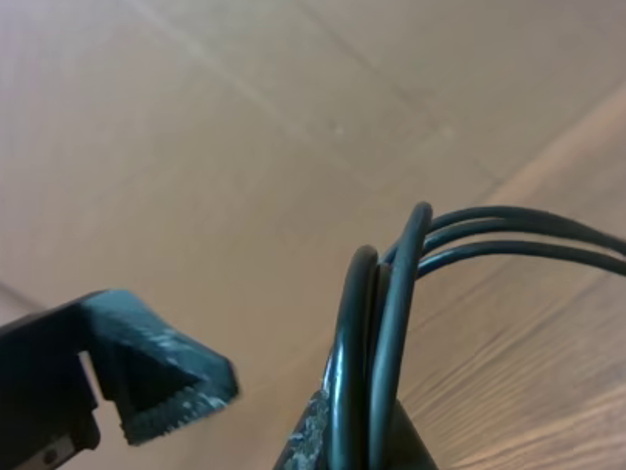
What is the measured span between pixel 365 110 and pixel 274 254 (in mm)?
301

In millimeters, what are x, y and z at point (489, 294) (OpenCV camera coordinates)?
(203, 68, 557)

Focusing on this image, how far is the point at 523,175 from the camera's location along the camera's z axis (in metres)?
0.64

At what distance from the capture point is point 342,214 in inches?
30.54

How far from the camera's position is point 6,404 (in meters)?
0.19

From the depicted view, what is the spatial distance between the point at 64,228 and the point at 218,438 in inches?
20.31

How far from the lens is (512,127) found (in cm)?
63.4

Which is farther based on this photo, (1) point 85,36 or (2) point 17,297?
(2) point 17,297

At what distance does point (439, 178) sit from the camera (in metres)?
0.70

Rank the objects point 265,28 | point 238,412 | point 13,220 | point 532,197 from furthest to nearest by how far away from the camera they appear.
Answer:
point 238,412 → point 13,220 → point 265,28 → point 532,197

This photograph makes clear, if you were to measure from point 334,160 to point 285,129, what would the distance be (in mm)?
82

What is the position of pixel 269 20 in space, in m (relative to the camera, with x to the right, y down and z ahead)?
(-0.051, -0.265, 0.629)

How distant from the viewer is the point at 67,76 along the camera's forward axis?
74.0 cm

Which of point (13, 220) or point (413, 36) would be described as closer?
point (413, 36)

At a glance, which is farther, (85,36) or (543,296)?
(85,36)

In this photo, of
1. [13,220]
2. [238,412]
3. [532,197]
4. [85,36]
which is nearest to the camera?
[532,197]

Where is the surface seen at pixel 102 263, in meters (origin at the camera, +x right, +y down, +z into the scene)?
(-0.375, 0.052, 0.955)

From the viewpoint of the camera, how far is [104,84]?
735 millimetres

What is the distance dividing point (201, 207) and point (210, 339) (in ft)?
1.04

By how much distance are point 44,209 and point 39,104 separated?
20.3 centimetres

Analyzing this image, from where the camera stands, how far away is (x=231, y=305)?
3.108 ft

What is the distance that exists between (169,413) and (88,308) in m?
0.05

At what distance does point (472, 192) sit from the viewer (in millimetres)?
702
